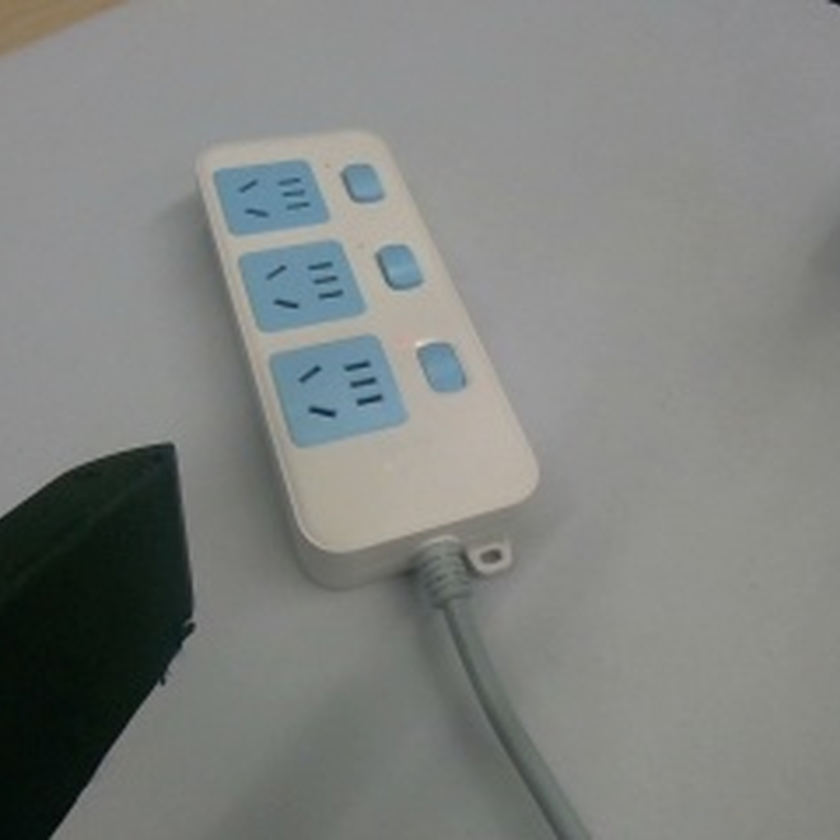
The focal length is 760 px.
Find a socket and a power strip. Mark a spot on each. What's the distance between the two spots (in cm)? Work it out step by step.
Socket: at (334, 376), depth ≈ 22.8 cm
Power strip: at (404, 460), depth ≈ 21.7 cm
Difference in the image plane ≈ 3.3 cm
Depth difference = 22.8 - 21.7 = 1.1 cm
Distance = √(difference in the image plane² + depth difference²) = √(3.3² + 1.1²) = 3.5 cm
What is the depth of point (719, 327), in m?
0.303
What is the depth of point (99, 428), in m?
0.238
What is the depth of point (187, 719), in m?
0.199
